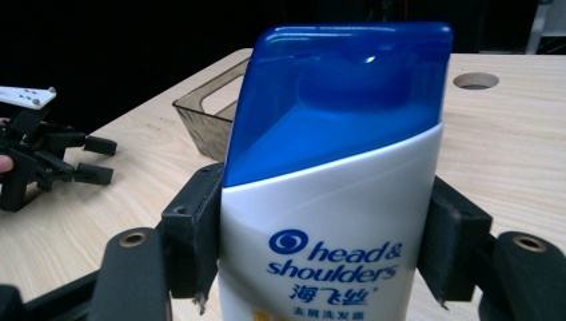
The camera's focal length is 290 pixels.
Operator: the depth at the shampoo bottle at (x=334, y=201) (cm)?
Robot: About 6.8 centimetres.
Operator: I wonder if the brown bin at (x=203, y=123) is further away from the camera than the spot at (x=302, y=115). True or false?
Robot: True.
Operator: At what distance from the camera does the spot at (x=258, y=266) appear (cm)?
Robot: About 7.7 centimetres.
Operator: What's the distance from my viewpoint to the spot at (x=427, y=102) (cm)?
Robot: About 6.3 centimetres.
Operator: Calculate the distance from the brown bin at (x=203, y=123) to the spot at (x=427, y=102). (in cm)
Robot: About 28.0 centimetres.
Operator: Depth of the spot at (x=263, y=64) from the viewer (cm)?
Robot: About 6.5 centimetres.
